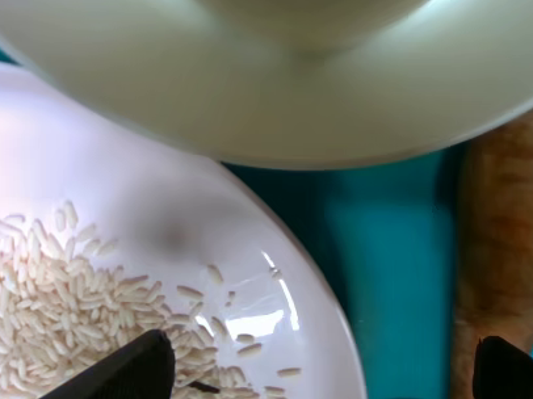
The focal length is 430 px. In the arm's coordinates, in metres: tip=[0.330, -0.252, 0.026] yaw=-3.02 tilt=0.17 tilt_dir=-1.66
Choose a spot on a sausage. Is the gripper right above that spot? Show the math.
Sausage: at (521, 183)
Spot straight below the gripper: (319, 308)
Error right in the image ≈ 0.042 m
Error up in the image ≈ 0.038 m
Image right, in the arm's axes = (cos(yaw), sin(yaw)) = (cos(-3.02), sin(-3.02)) = (-0.993, -0.121)
Image up, in the arm's axes = (-sin(yaw), cos(yaw)) = (0.121, -0.993)
Move = error right × image right + error up × image up = 0.042 × (-0.993, -0.121) + 0.038 × (0.121, -0.993) = (-0.037, -0.043) m
Target = tip + move = (0.330, -0.252) + (-0.037, -0.043) = (0.293, -0.295) m
Distance to move = √((-0.037)² + (-0.043)²) = 0.057 m
Lined up (within 0.02 m)? 0.057 ≥ 0.02, so no
